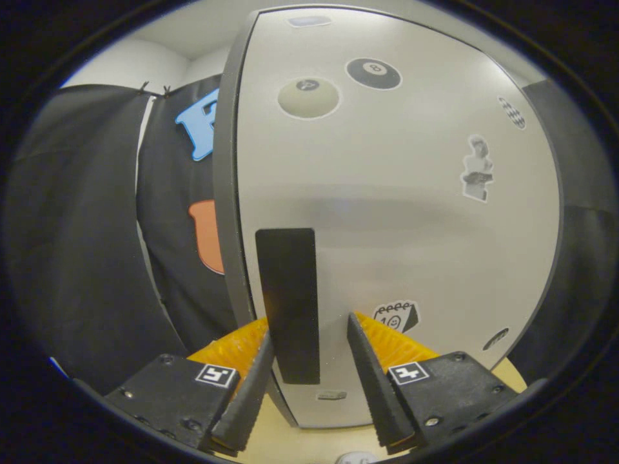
From the viewpoint of this photo, the black handle at 290,302 is eleven centimetres away.
The distance from the camera to the pale shoe cabinet door at 403,213 comes out to fourteen centimetres.
The surface at 309,309 has a depth from the camera of eleven centimetres.
The depth of the surface at 259,195 is fourteen centimetres.
The camera is separated from the surface at 186,281 by sixty-seven centimetres.
In camera coordinates, the surface at 385,249 has a depth of fourteen centimetres.
Relative to the camera, the surface at 273,89 sits at a depth of thirteen centimetres.
From where the picture was taken, the surface at 251,100 is about thirteen centimetres away.
